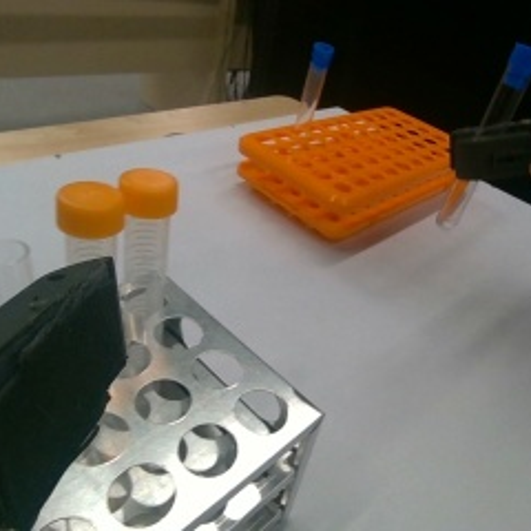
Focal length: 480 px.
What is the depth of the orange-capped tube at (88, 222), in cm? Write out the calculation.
True span ~ 1.9 cm
Endpoints: (58, 222), (122, 222)
Span in the image = 122 - 58 = 64 px
Depth = focal length * true span / span in the image = 480 * 1.9 / 64 = 14.2 cm
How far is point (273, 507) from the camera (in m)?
0.196
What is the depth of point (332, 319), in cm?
32.5
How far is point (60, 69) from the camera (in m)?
1.480
